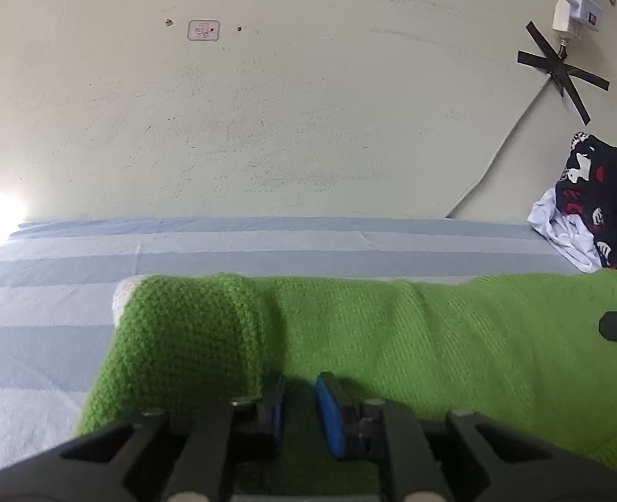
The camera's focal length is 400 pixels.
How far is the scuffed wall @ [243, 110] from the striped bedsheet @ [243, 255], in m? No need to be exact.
About 0.18 metres.

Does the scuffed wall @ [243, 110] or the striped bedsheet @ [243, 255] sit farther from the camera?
The scuffed wall.

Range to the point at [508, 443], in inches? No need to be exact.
About 3 inches.

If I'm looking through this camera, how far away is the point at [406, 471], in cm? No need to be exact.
About 7 centimetres.

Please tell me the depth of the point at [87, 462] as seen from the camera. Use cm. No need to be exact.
About 7 centimetres.

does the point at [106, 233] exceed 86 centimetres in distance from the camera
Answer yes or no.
No.

